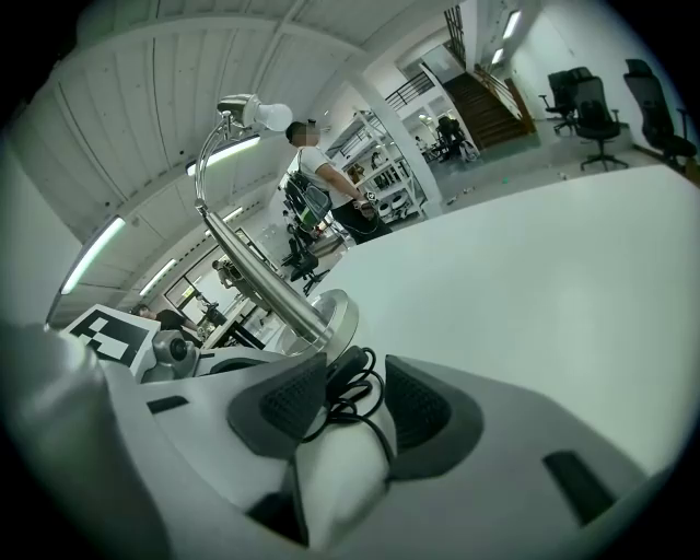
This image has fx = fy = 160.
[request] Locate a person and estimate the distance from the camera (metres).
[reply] (317, 179), 1.11 metres
